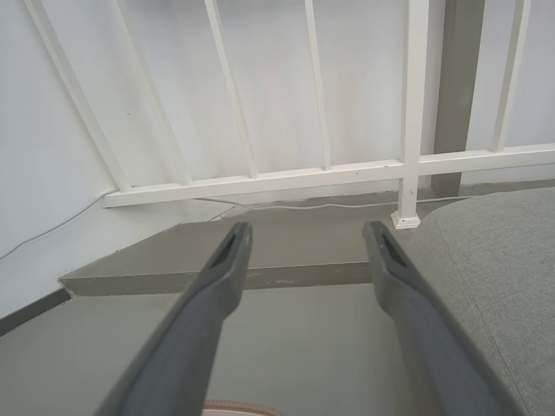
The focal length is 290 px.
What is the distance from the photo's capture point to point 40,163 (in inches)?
29.15

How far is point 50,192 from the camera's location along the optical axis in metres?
0.771

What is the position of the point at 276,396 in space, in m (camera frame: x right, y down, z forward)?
(-0.002, 0.348, 0.519)

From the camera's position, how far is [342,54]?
0.783 meters

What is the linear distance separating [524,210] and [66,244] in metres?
1.041

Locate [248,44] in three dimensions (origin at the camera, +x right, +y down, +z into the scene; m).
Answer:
(-0.080, -0.468, 0.809)

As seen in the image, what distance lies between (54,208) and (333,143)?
82.3cm

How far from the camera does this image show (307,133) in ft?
3.014

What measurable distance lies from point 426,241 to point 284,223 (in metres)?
0.538

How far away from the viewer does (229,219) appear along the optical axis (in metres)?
0.967

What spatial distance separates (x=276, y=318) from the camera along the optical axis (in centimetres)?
66.6

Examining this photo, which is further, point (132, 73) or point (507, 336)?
point (132, 73)

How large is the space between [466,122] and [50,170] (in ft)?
3.730

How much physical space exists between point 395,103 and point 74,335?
3.600 feet

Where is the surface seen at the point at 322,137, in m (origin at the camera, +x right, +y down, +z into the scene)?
(0.109, -0.168, 0.668)

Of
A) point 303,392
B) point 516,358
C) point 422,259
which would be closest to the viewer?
point 516,358

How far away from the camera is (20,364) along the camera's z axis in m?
0.707

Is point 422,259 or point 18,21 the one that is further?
point 18,21

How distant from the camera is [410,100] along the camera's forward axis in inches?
23.37

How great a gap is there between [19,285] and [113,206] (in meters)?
0.324

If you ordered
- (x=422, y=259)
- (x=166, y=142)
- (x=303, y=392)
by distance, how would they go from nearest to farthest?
1. (x=422, y=259)
2. (x=303, y=392)
3. (x=166, y=142)

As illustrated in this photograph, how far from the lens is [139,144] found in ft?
2.818
